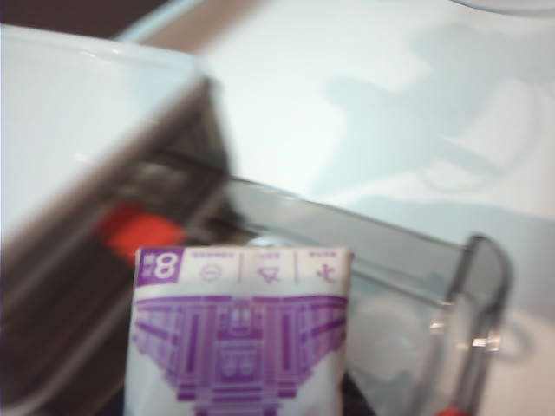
Question: Camera-to-point (112, 107) range? (in m) Reply in plain English.
Answer: Looks like 0.140 m.

Question: How far from the camera would you say point (237, 301) is? (in m) Reply in plain English.
Answer: That's 0.089 m.

Question: For this image, determine the depth of point (433, 393). (in m) Reply in plain English.
Answer: Approximately 0.204 m.

Question: Estimate how far point (433, 393) lies from point (370, 315) in the physical scene. (in m) Reply in plain English.
Answer: roughly 0.051 m

Question: So how far away from us is point (528, 264) in this picture? (in m) Reply in plain English.
Answer: It's 0.244 m away.

Question: Camera-wise, point (304, 77) or point (370, 315), which is closer? Reply in plain English.
Answer: Point (370, 315) is nearer the lens.

Question: So how far is point (304, 77) from point (112, 107)? (in m) Reply in plain English.
Answer: 0.309 m or so.

